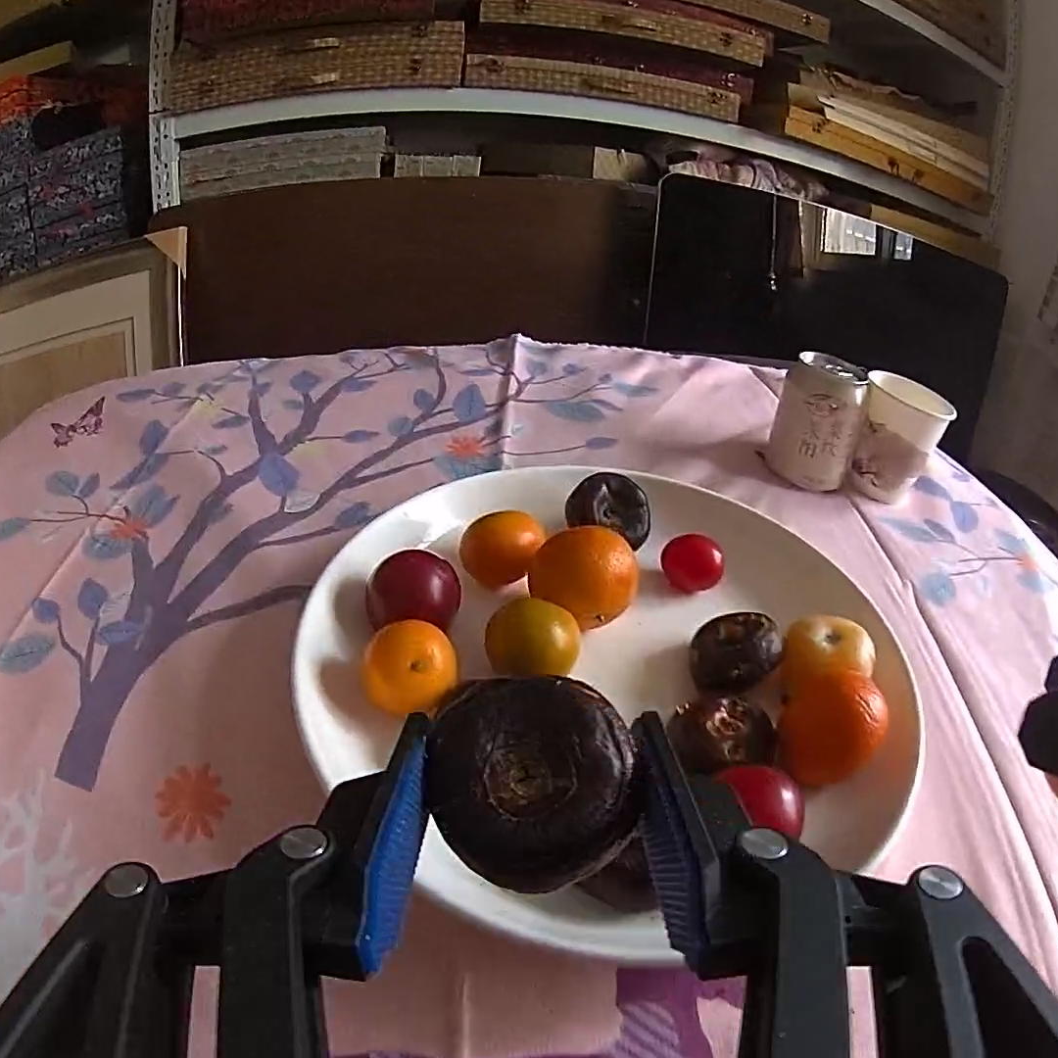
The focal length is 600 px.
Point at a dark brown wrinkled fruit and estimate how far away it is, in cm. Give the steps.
Location: (532, 781)
Opposite edges: (428, 787), (632, 783)
Size in pixels = √((632 - 428)² + (787 - 783)²) = 204 px
True size ≈ 3.7 cm
Distance = focal length × true size / size in pixels = 600 × 3.7 / 204 = 10.9 cm
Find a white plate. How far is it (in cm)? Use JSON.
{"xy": [862, 811], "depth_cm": 18.5}
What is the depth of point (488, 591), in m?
0.286
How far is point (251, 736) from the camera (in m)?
0.218
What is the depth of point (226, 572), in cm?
28.8
